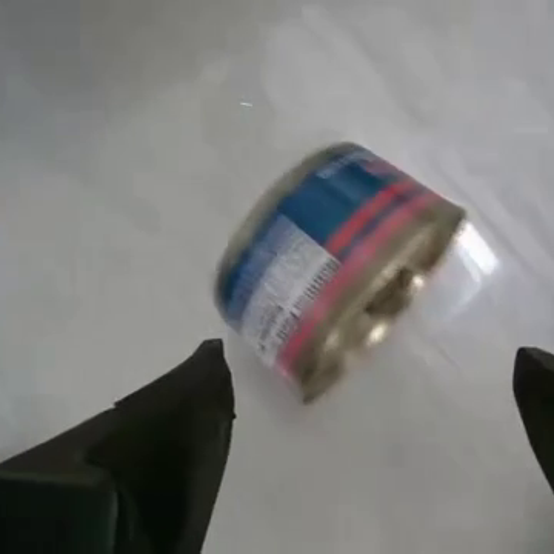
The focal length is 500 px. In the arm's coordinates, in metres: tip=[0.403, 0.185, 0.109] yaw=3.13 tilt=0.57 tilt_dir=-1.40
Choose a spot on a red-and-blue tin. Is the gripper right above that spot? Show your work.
Red-and-blue tin: at (334, 270)
Where the gripper would land: (387, 370)
Error right in the image ≈ -0.011 m
Error up in the image ≈ 0.022 m
Image right, in the arm's axes = (cos(yaw), sin(yaw)) = (cos(3.13), sin(3.13)) = (-1.000, 0.012)
Image up, in the arm's axes = (-sin(yaw), cos(yaw)) = (-0.012, -1.000)
Move = error right × image right + error up × image up = -0.011 × (-1.000, 0.012) + 0.022 × (-0.012, -1.000) = (0.011, -0.022) m
Goal = tip + move = (0.403, 0.185) + (0.011, -0.022) = (0.414, 0.163) m
Distance to move = √(0.011² + (-0.022)²) = 0.025 m
Lined up (within 0.02 m)? 0.025 ≥ 0.02, so no
